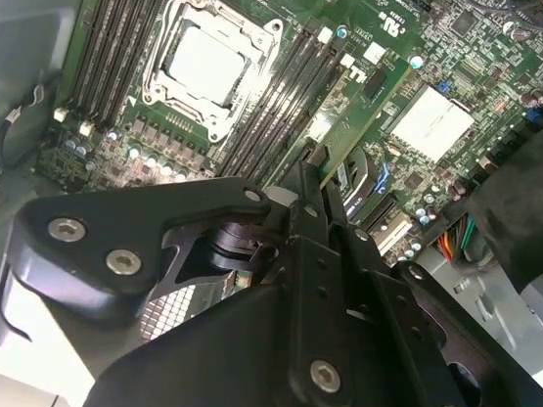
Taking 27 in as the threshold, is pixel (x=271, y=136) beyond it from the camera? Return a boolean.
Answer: false
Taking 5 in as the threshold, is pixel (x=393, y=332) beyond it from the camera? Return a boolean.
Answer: false
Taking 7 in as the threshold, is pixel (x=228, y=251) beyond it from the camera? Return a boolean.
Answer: false
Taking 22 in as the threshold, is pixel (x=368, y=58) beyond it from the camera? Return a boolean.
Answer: false
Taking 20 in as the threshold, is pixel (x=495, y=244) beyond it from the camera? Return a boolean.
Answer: false
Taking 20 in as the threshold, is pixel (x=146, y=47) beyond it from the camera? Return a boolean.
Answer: false
